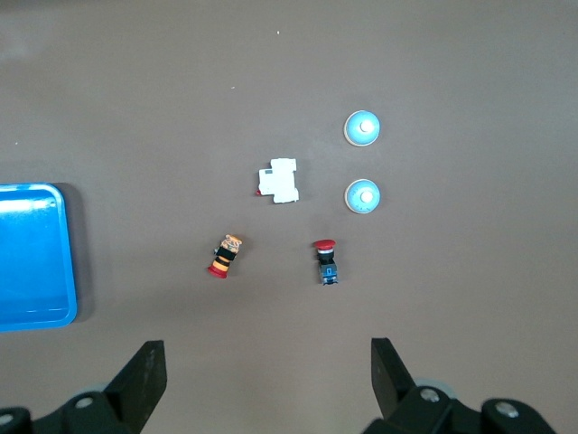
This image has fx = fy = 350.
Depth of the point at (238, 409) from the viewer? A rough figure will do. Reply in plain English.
Along the camera's viewing axis, the point at (238, 409) is 696 millimeters out.
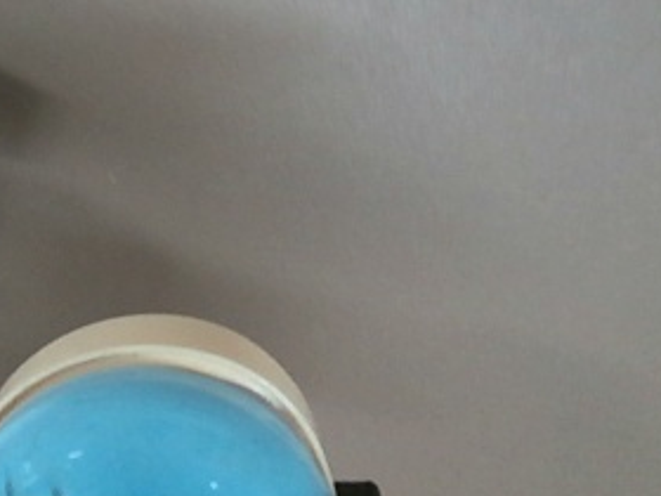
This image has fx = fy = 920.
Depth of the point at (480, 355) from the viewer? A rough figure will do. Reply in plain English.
Along the camera's viewing axis, the point at (480, 355) is 275 millimeters out.
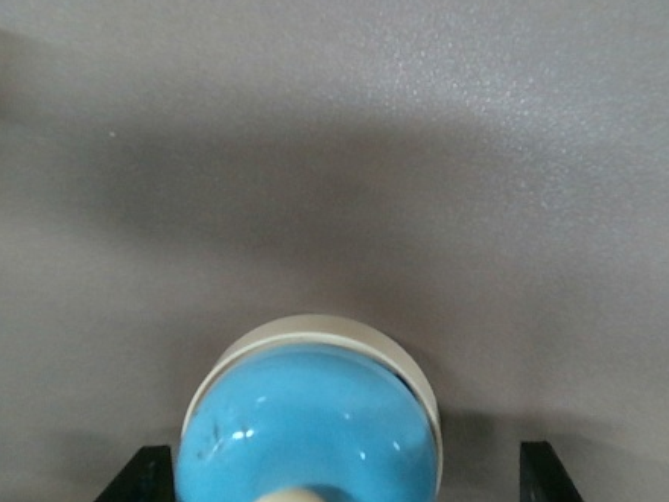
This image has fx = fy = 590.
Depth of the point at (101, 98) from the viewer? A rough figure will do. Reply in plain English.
Along the camera's viewing axis, the point at (101, 98) is 144 millimeters out.
